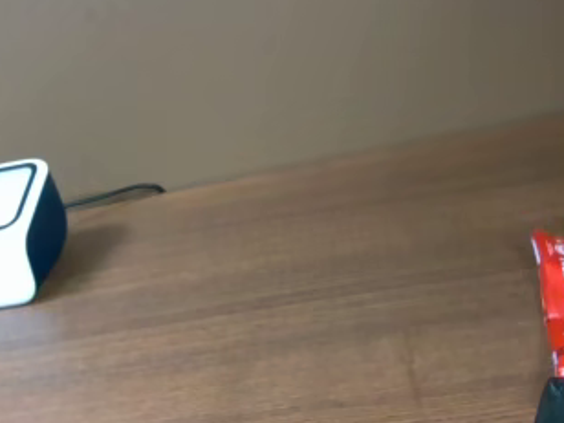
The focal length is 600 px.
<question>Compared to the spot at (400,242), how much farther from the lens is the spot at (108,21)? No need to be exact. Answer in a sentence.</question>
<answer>The spot at (108,21) sits 8 cm further back.</answer>
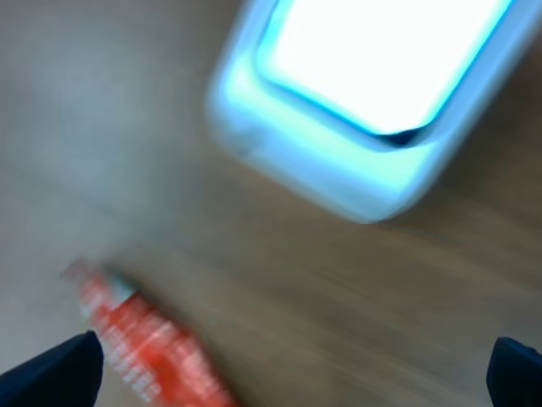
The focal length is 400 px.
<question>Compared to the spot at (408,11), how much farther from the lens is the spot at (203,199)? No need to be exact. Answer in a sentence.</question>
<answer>The spot at (203,199) sits 8 cm further back.</answer>
